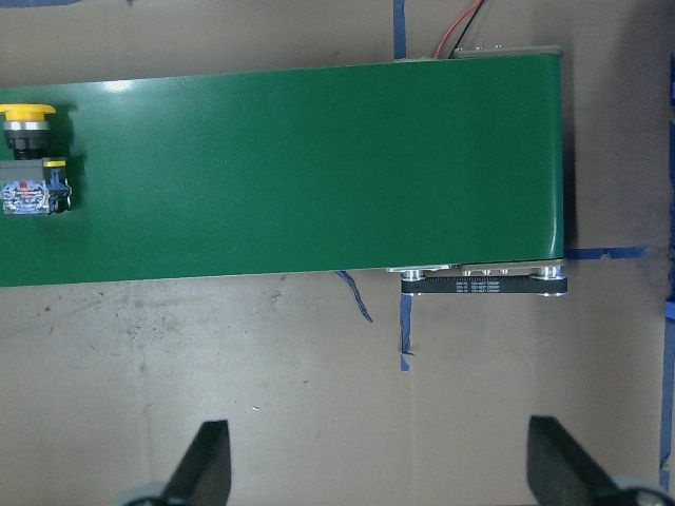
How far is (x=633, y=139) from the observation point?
1.400 ft

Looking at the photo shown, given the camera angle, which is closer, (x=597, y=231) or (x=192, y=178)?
(x=192, y=178)

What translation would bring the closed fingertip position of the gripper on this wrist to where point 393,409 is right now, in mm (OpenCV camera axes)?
(39, 88, 295)

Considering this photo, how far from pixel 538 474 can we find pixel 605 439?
1.262 ft

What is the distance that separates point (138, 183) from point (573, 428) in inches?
17.07

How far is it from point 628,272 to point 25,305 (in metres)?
0.550

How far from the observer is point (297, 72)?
1.172ft

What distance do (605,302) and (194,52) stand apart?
0.428 meters

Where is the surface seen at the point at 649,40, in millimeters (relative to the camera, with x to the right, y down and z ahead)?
(266, -183, 418)

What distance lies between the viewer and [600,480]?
110 mm

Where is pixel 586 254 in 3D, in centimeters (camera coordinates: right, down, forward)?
(22.0, 0.1, 43.7)

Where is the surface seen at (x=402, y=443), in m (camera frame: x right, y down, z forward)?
(0.059, 0.178, 0.458)

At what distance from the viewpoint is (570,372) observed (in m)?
0.448

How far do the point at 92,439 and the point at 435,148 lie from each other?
0.411 metres

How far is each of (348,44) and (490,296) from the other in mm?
256

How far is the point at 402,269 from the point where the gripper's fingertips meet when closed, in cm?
21.8

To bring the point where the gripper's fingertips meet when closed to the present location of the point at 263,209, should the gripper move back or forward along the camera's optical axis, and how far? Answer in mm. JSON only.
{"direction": "forward", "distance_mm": 207}

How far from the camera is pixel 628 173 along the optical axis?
43.0 cm

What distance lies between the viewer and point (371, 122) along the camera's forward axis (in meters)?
0.360

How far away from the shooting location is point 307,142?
0.363m

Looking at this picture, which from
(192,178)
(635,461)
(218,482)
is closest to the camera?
(218,482)

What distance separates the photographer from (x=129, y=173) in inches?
14.50

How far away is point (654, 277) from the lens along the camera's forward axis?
17.23 inches

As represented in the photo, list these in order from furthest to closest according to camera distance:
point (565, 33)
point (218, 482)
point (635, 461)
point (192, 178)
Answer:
point (635, 461) > point (565, 33) > point (192, 178) > point (218, 482)

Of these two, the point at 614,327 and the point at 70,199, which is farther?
the point at 614,327

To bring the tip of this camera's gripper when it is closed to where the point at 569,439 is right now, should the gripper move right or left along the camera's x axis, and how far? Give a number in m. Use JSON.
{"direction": "right", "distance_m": 0.048}
